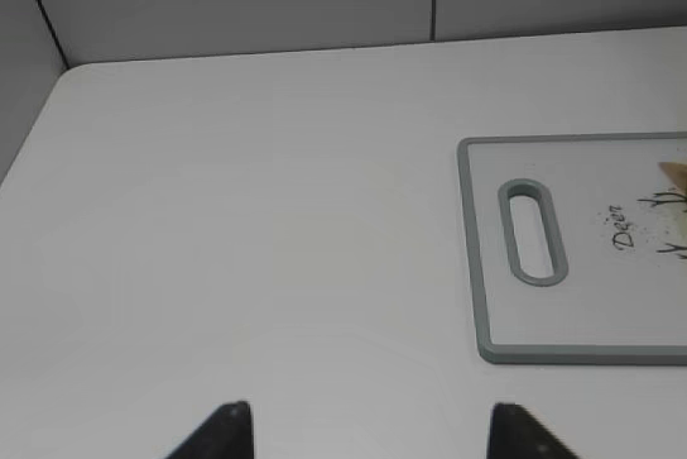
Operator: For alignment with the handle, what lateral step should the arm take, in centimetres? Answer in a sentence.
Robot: The lateral shift required before the jaws line up with the handle is 13.5 cm to the right.
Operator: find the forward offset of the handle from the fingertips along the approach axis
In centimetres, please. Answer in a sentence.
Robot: Only counting the approach direction, the handle is forward of the fingertip plane by 39.2 cm.
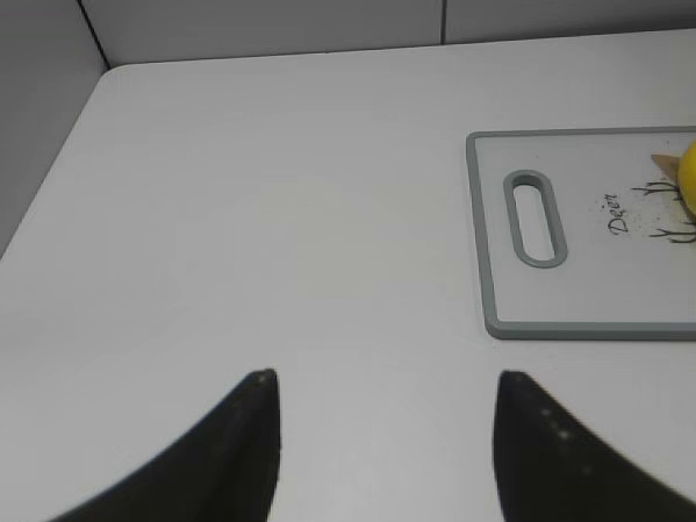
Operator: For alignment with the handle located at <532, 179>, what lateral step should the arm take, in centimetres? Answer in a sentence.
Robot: The lateral shift required before the jaws line up with the handle located at <532, 179> is 13.2 cm to the right.
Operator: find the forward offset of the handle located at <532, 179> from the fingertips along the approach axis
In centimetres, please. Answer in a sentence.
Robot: Only counting the approach direction, the handle located at <532, 179> is forward of the fingertip plane by 39.3 cm.
